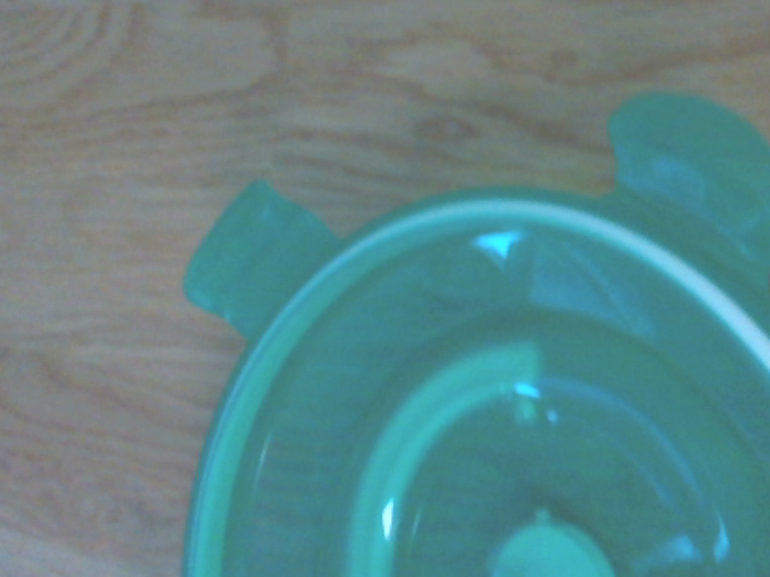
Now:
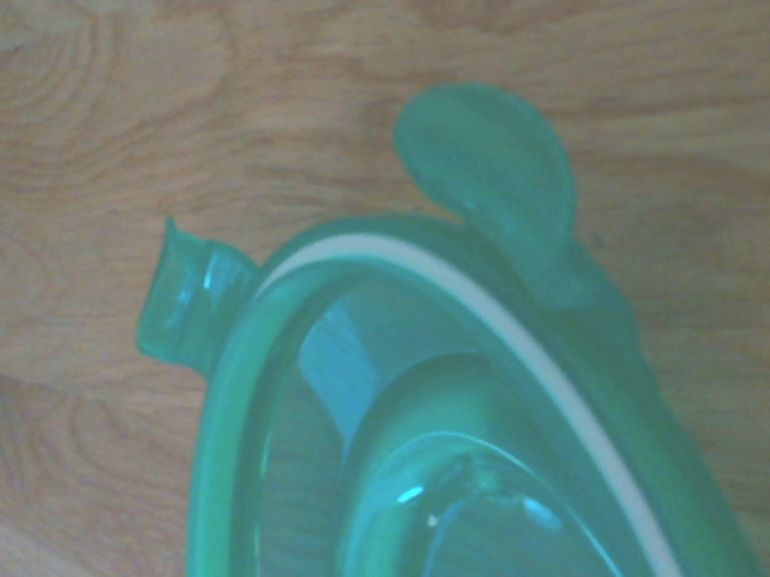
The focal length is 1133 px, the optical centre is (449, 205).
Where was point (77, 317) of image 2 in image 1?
[21, 268]
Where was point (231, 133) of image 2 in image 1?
[262, 124]
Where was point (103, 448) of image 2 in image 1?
[32, 391]
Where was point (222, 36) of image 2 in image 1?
[267, 43]
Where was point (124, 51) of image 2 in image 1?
[140, 37]
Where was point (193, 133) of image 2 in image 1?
[215, 119]
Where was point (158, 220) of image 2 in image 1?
[154, 188]
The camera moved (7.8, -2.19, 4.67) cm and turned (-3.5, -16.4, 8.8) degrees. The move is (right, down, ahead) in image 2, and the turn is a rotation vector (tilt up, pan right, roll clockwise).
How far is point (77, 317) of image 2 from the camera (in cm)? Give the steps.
In image 1: (21, 268)
Lens distortion: small
Without the rotation = (21, 268) rotated by (3.5, 16.4, -8.8) degrees = (372, 233)
Parallax in x = 372 - 77 = 295 px
Pixels from centre = 372 - 449 = -77 px
Depth = (focal length * move right - pixels from centre * move ahead) / parallax = (1133 * 7.8 - (-77) * 4.67) / 295 = (8837.4 - (-359.59)) / 295 = 9196.99 / 295 = 31.2 cm
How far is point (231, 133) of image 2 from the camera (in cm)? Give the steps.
In image 1: (262, 124)
Lens distortion: small
Without the rotation = (262, 124) rotated by (3.5, 16.4, -8.8) degrees = (572, 59)
Parallax in x = 572 - 231 = 341 px
Pixels from centre = 572 - 449 = 123 px
Depth = (focal length * move right - pixels from centre * move ahead) / parallax = (1133 * 7.8 - 123 * 4.67) / 341 = (8837.4 - 574.41) / 341 = 8262.99 / 341 = 24.2 cm
